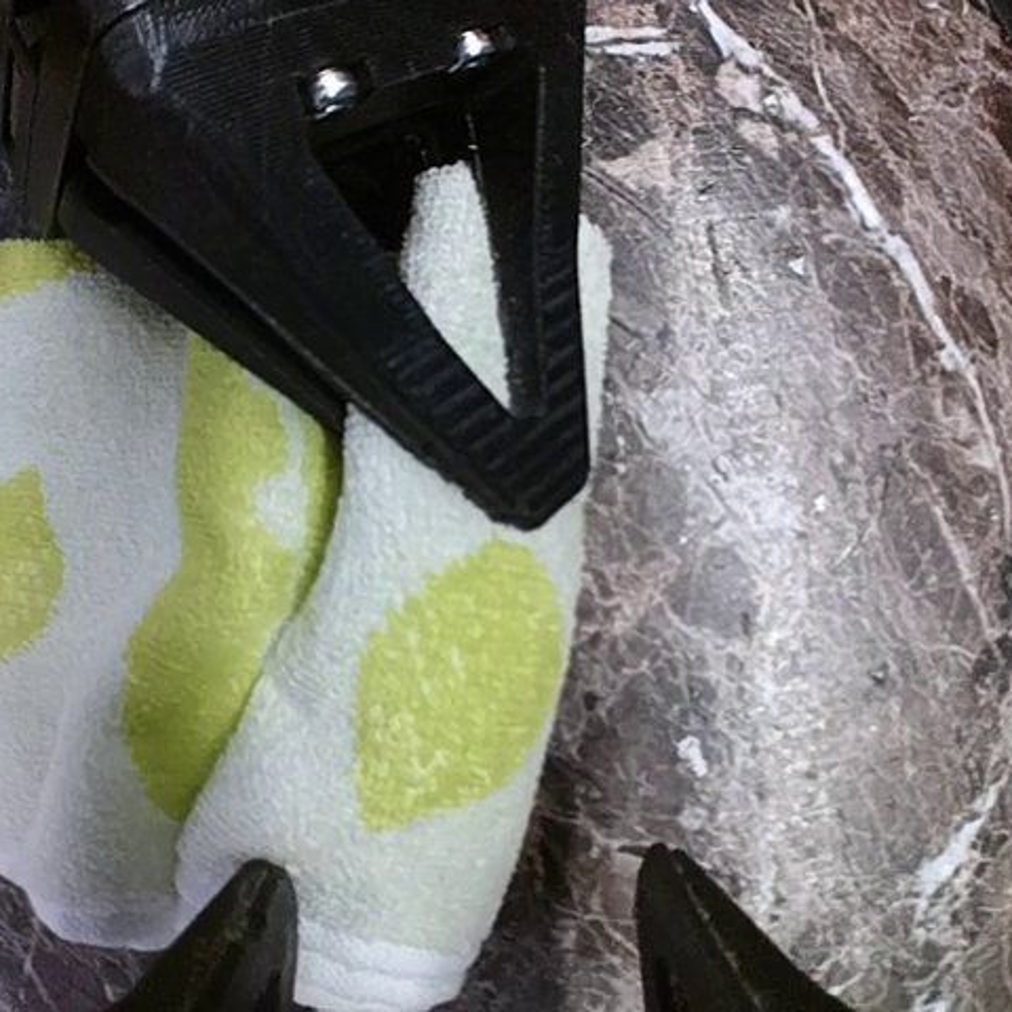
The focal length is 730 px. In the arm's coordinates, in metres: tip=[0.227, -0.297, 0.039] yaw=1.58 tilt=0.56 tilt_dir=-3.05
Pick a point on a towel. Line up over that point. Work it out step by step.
Towel: pixel (142, 633)
Going straight down, the gripper lands at: (467, 892)
Gap right in the picture: about -0.052 m
Gap up in the picture: about 0.036 m
Picture right, in the arm's axes = (cos(yaw), sin(yaw)) = (cos(1.58), sin(1.58)) = (-0.009, 1.000)
Picture up, in the arm's axes = (-sin(yaw), cos(yaw)) = (-1.000, -0.009)
Move = gap right * picture right + gap up * picture up = -0.052 * (-0.009, 1.000) + 0.036 * (-1.000, -0.009) = (-0.036, -0.052) m
Goal = tip + move = (0.227, -0.297) + (-0.036, -0.052) = (0.191, -0.349) m
Length of the move = sqrt((-0.036)^2 + (-0.052)^2) = 0.063 m
Already lined up (within 0.02 m)? 0.063 >= 0.02, so no
